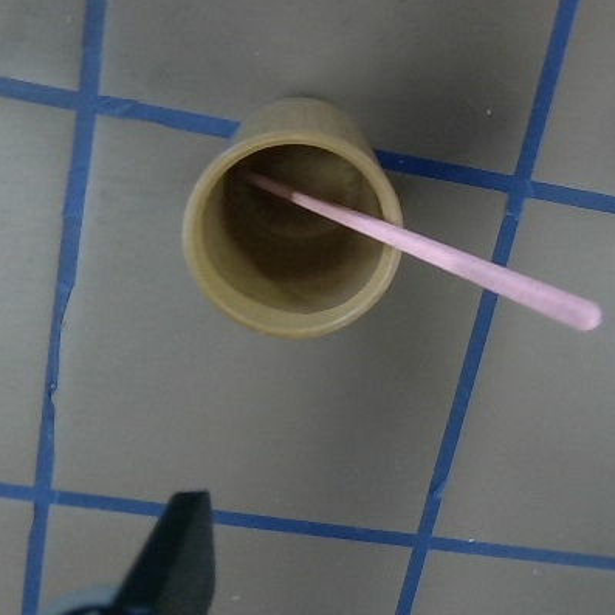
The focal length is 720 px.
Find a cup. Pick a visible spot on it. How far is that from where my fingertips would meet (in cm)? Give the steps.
Where the fingertips would meet: at (427, 507), depth ≈ 16.0 cm
Cup: at (293, 274), depth ≈ 33.6 cm
Ahead = object depth - fingertip depth = 33.6 - 16.0 = 17.6 cm
Right of the fingertips ≈ -5.1 cm
Down from the fingertips ≈ -4.3 cm
Distance = sqrt(ahead^2 + right^2 + down^2) = sqrt(17.6^2 + (-5.1)^2 + (-4.3)^2) = 18.8 cm
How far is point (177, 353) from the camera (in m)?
0.419
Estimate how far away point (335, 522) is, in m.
0.461
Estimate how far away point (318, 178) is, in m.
0.385
